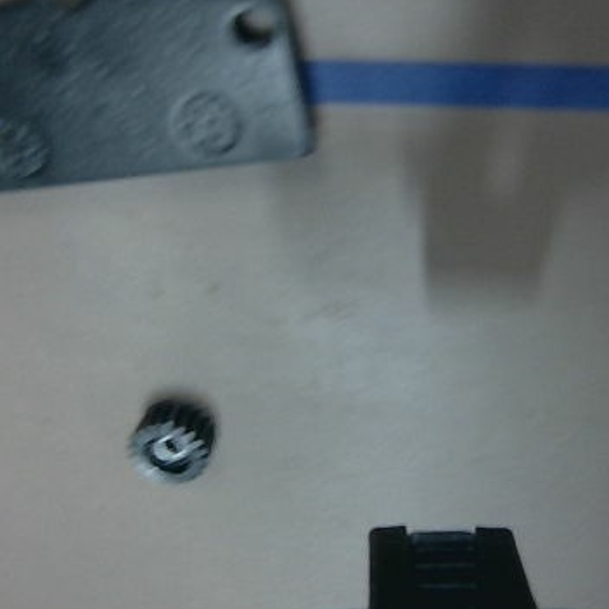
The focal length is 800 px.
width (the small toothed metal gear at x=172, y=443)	0.9 in.
